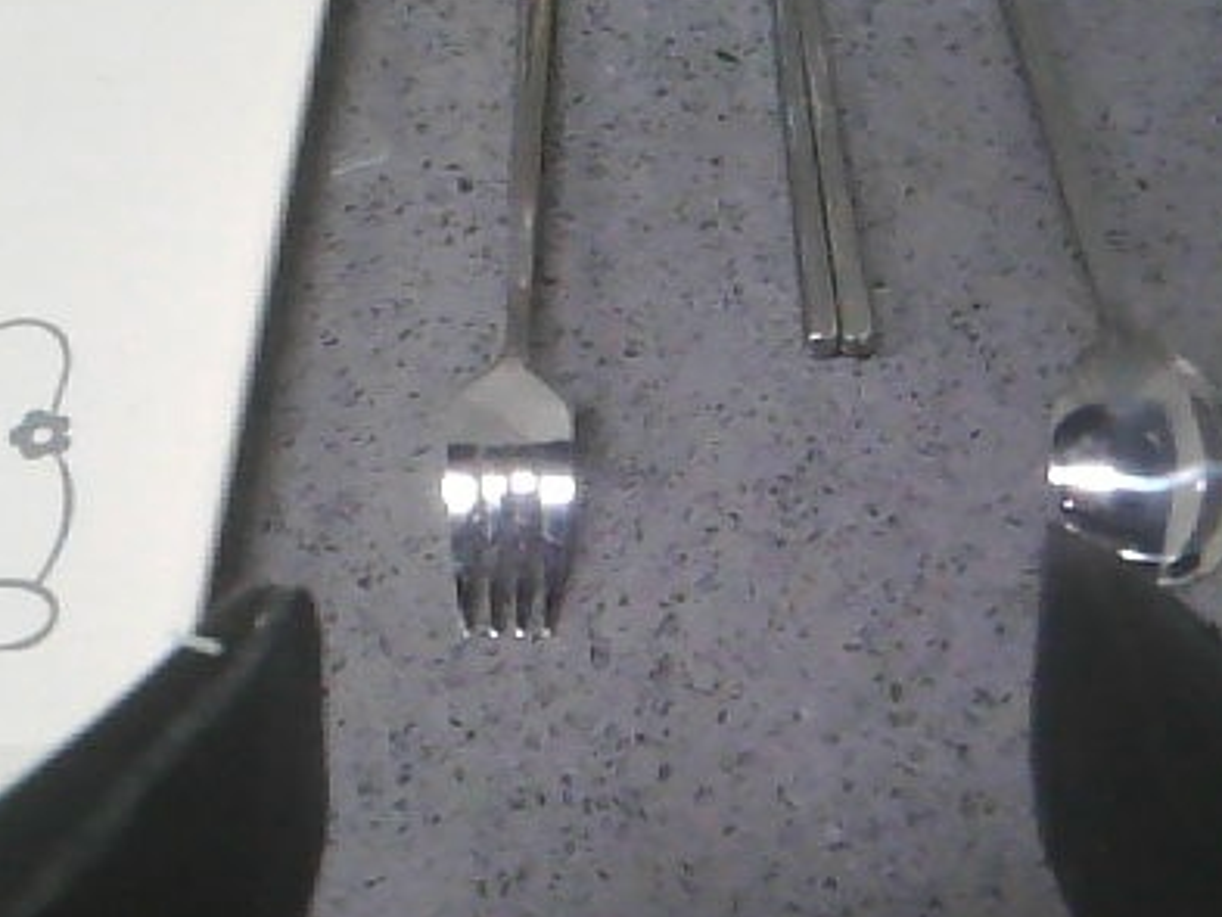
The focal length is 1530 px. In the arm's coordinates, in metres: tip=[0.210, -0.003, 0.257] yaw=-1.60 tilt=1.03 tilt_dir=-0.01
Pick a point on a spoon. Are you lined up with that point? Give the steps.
Spoon: pixel (1120, 402)
Where the gripper would land if it went straight down: below the image
Gap right in the image ≈ 0.081 m
Gap up in the image ≈ 0.121 m
Image right, in the arm's axes = (cos(yaw), sin(yaw)) = (cos(-1.60), sin(-1.60)) = (-0.029, -1.000)
Image up, in the arm's axes = (-sin(yaw), cos(yaw)) = (1.000, -0.029)
Move = gap right × image right + gap up × image up = 0.081 × (-0.029, -1.000) + 0.121 × (1.000, -0.029) = (0.119, -0.085) m
Goal = tip + move = (0.210, -0.003) + (0.119, -0.085) = (0.329, -0.088) m
Length of the move = √(0.119² + (-0.085)²) = 0.146 m
Lined up (within 0.02 m)? 0.146 ≥ 0.02, so no
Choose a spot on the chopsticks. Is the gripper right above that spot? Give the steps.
Chopsticks: pixel (810, 119)
Where the gripper would land if it went straight down: below the image
Gap right in the image ≈ 0.026 m
Gap up in the image ≈ 0.198 m
Image right, in the arm's axes = (cos(yaw), sin(yaw)) = (cos(-1.60), sin(-1.60)) = (-0.029, -1.000)
Image up, in the arm's axes = (-sin(yaw), cos(yaw)) = (1.000, -0.029)
Move = gap right × image right + gap up × image up = 0.026 × (-0.029, -1.000) + 0.198 × (1.000, -0.029) = (0.197, -0.032) m
Goal = tip + move = (0.210, -0.003) + (0.197, -0.032) = (0.407, -0.035) m
Length of the move = √(0.197² + (-0.032)²) = 0.200 m
Lined up (within 0.02 m)? 0.200 ≥ 0.02, so no
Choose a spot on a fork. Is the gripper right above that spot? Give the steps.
Fork: pixel (520, 309)
Where the gripper would land if it went straight down: below the image
Gap right in the image ≈ -0.038 m
Gap up in the image ≈ 0.144 m
Image right, in the arm's axes = (cos(yaw), sin(yaw)) = (cos(-1.60), sin(-1.60)) = (-0.029, -1.000)
Image up, in the arm's axes = (-sin(yaw), cos(yaw)) = (1.000, -0.029)
Move = gap right × image right + gap up × image up = -0.038 × (-0.029, -1.000) + 0.144 × (1.000, -0.029) = (0.145, 0.034) m
Goal = tip + move = (0.210, -0.003) + (0.145, 0.034) = (0.355, 0.031) m
Length of the move = √(0.145² + 0.034²) = 0.149 m
Lined up (within 0.02 m)? 0.149 ≥ 0.02, so no
